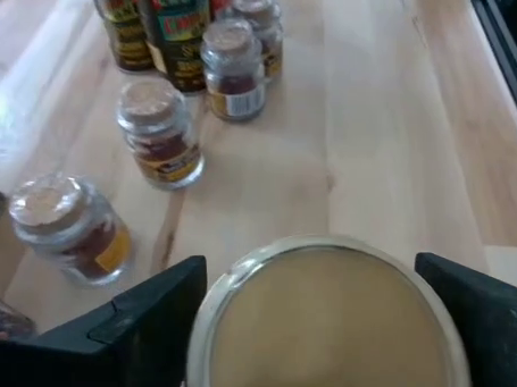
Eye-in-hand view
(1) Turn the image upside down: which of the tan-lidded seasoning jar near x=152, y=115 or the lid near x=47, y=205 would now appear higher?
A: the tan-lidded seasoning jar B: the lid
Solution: B
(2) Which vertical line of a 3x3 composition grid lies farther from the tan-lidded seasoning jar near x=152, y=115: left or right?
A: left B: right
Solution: B
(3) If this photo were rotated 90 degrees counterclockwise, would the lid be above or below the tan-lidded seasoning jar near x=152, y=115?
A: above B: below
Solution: B
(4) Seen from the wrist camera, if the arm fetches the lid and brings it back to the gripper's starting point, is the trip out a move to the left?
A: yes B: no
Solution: A
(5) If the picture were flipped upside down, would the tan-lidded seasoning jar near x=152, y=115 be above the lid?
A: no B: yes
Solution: A
